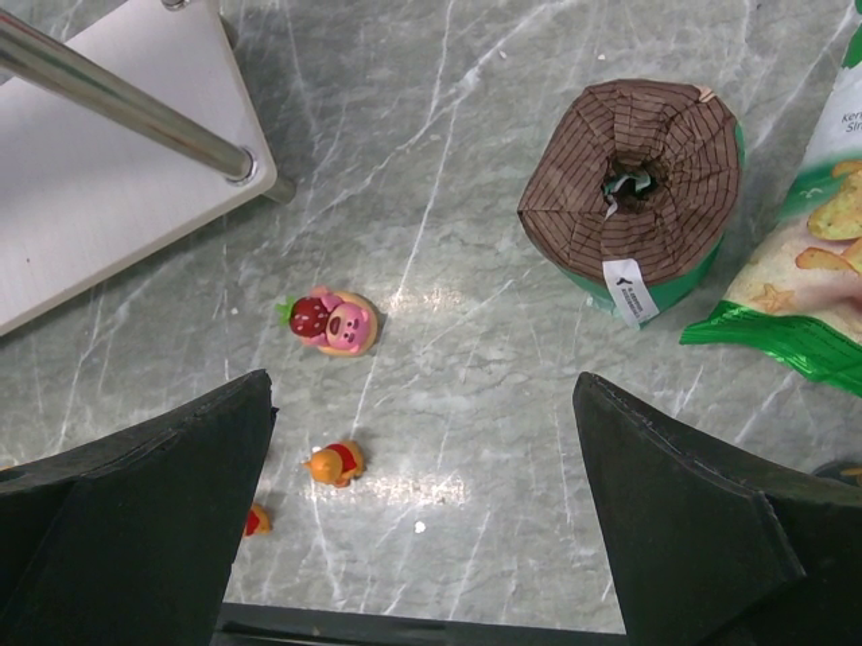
**Question:** To get my fingers lined up with the green snack bag @ <791, 306>, which way and how far do I move sideways in m?
**Answer:** 0.204 meters to the right.

**Question:** In the direction the gripper is pointing, how far off is the green snack bag @ <791, 306> in m?
**Answer:** 0.118 meters.

